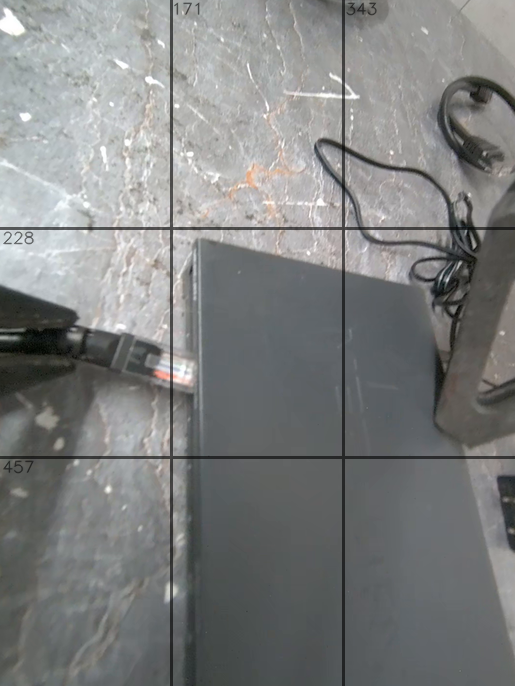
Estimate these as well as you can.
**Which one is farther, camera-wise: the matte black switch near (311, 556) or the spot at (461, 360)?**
The farther one is the spot at (461, 360).

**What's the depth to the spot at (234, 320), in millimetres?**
Looks like 104mm.

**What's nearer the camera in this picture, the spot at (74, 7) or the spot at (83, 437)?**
The nearer one is the spot at (83, 437).

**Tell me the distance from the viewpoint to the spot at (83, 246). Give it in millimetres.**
Estimated at 113mm.

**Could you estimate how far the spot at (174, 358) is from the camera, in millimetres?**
The spot at (174, 358) sits about 94mm away.

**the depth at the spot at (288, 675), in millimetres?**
Depth: 78mm.

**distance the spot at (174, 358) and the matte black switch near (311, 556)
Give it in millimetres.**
Roughly 66mm.

